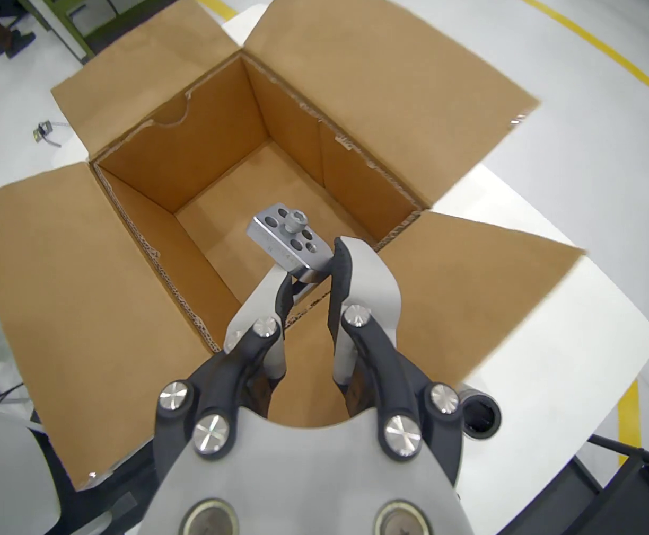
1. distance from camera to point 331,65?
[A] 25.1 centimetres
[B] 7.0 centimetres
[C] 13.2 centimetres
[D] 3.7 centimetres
[A] 25.1 centimetres
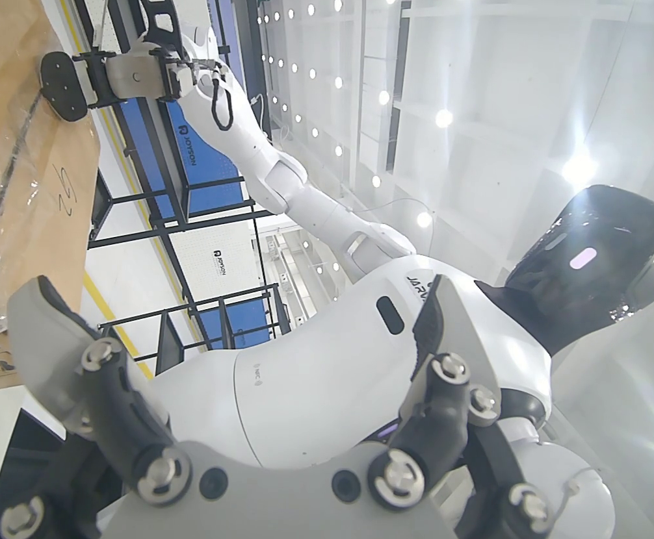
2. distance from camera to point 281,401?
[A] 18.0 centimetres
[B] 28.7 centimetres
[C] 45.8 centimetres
[C] 45.8 centimetres
